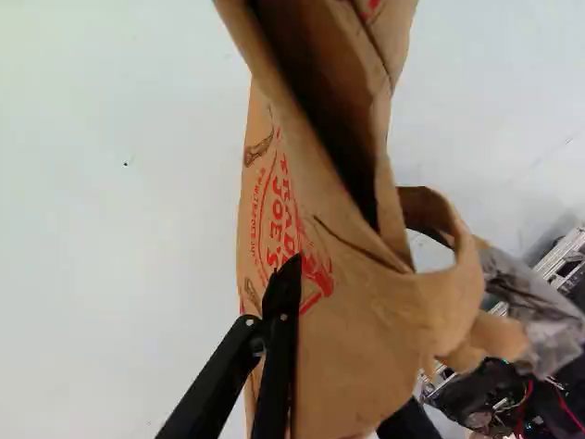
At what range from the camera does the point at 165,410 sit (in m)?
0.709

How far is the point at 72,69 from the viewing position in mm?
406

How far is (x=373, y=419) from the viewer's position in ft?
0.241

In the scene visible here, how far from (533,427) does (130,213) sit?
3.037 ft

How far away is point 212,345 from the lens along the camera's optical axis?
1.948ft

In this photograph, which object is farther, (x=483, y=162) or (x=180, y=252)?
(x=180, y=252)

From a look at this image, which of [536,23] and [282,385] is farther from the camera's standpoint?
[536,23]

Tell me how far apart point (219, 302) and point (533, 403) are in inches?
26.44

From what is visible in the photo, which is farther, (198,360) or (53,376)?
(53,376)

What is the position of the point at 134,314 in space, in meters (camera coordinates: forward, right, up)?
(0.578, -0.413, -0.249)

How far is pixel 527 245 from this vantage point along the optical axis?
0.437m

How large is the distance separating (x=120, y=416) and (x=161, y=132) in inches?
38.52

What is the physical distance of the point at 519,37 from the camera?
336mm

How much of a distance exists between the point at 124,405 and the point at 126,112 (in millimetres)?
913

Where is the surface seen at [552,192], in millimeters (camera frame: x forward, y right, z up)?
(402, 503, 54)

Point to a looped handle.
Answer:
(468, 276)

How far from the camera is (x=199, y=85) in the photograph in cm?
39.8

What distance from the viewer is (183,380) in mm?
648
